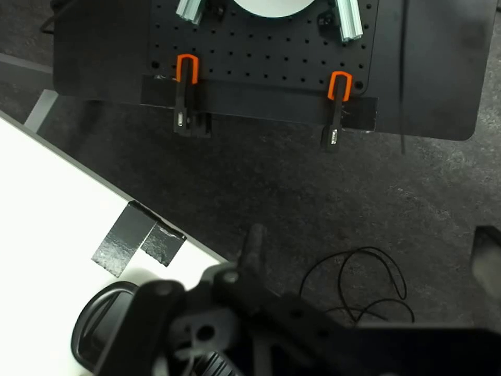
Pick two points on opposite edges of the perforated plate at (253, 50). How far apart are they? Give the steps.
True span ≈ 30.1 cm
Edge pixels: (150, 31), (371, 47)
Span in pixels = √((371 - 150)² + (47 - 31)²) = 222 px
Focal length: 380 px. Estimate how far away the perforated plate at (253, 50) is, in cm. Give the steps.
Distance = focal length · true span / span in pixels = 380 · 30.1 / 222 = 51.5 cm
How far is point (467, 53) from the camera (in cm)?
51.7
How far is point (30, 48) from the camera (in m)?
1.34
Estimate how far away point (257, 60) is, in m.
0.52
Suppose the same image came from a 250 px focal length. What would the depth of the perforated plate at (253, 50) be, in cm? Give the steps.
Distance = focal length · true span / span in pixels = 250 · 30.1 / 222 = 33.9 cm
